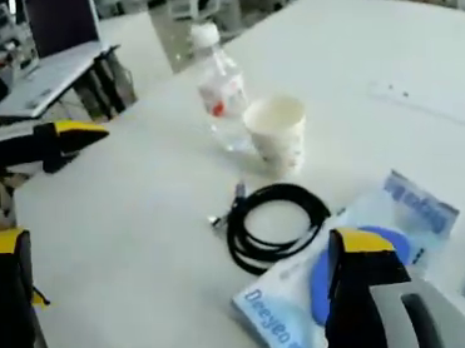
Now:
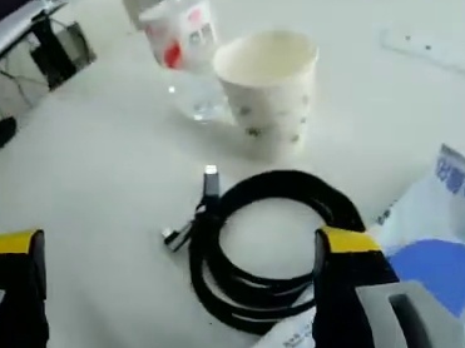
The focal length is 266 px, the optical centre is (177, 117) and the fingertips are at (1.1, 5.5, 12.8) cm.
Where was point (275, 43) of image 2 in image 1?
[282, 105]
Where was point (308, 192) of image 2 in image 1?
[299, 197]
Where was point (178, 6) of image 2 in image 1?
[223, 79]
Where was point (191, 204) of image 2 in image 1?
[227, 202]
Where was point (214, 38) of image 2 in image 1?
[244, 97]
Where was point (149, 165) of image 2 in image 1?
[197, 179]
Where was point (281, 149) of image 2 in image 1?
[282, 170]
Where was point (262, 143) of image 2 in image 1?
[271, 166]
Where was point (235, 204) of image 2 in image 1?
[254, 203]
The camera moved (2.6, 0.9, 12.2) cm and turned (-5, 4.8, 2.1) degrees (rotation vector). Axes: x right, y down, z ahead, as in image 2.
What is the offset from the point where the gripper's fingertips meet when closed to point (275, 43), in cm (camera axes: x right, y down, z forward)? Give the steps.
Same point in image 1: (282, 105)
Lens distortion: too large to triangulate
Depth by eye ≈ 18.0 cm
Right of the camera ≈ 7.2 cm
Down from the camera ≈ -5.4 cm
Offset = (right, down, depth) - fingertips = (7.2, -5.4, 18.0) - (1.1, 5.5, 12.8) = (6.1, -10.9, 5.2) cm
Between the fingers? no
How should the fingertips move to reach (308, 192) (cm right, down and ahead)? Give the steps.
Same point in image 1: (299, 197)
Lens distortion: too large to triangulate
Depth by eye ≈ 15.3 cm
Right of the camera ≈ 8.6 cm
Down from the camera ≈ 4.9 cm
Offset = (right, down, depth) - fingertips = (8.6, 4.9, 15.3) - (1.1, 5.5, 12.8) = (7.5, -0.6, 2.5) cm
Between the fingers? no
